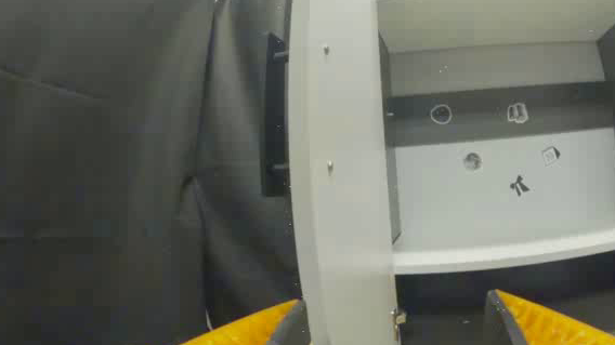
- Could you work out the distance between the point at (225, 173) and the shoe cabinet at (501, 16), in cm?
- Somewhere around 105 cm.
- Could you work out the distance between the point at (210, 4) and the point at (130, 302), in cm?
- Somewhere around 141 cm.
- Could you work out the distance between the point at (224, 82) and the point at (247, 263), in cm?
- Somewhere around 78 cm.
- Could you work out the distance between the point at (227, 331) and the point at (208, 287), in cm?
- Somewhere around 124 cm.
- Tell me if the shoe cabinet at (501, 16) is beyond 100 cm from the camera. True or false?
- false
- Report the depth value at the point at (210, 4). (in cm)
- Roughly 140 cm.
